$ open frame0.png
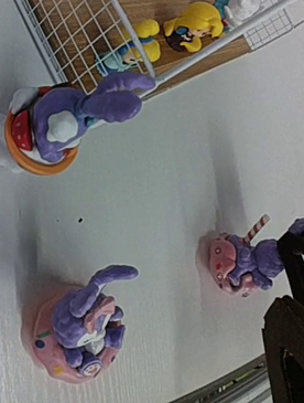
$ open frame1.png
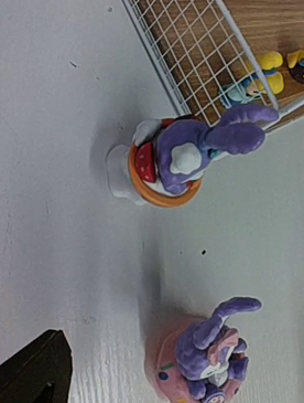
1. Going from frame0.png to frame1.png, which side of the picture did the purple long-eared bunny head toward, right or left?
right
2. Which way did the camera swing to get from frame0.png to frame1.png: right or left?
left
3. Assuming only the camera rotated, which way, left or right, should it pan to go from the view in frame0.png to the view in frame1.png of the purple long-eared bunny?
left
